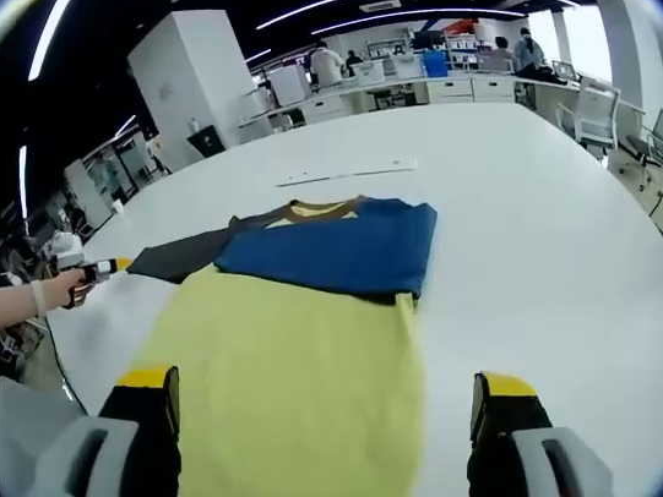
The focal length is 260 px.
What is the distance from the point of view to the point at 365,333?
0.711 feet

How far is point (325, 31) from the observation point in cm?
478.2

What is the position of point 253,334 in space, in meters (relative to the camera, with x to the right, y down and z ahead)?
(-0.080, 0.089, 0.249)

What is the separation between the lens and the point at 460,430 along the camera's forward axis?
129 millimetres

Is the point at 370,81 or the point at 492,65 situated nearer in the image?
the point at 370,81

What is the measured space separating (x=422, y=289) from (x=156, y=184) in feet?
5.649

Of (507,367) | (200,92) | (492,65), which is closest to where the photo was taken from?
(507,367)

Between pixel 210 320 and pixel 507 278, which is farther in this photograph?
pixel 210 320

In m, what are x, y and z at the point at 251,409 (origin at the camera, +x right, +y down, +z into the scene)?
(-0.067, 0.137, 0.183)

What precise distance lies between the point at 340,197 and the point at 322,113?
2108mm

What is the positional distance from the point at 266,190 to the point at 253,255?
24.5 centimetres

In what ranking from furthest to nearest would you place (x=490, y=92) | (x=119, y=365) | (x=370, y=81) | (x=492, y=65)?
(x=492, y=65)
(x=370, y=81)
(x=490, y=92)
(x=119, y=365)

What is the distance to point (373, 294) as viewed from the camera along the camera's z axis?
24.4cm

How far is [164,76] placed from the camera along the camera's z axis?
6.743 feet

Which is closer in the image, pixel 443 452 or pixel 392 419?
pixel 443 452

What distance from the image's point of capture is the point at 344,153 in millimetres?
591

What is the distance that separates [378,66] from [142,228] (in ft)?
7.024

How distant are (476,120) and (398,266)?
61.4cm

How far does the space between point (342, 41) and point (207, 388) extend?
726.2 centimetres

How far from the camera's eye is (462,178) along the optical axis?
369 mm

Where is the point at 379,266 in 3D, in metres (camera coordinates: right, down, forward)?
(0.049, 0.018, 0.264)

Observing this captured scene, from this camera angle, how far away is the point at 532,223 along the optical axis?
9.86 inches

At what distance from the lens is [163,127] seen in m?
2.530
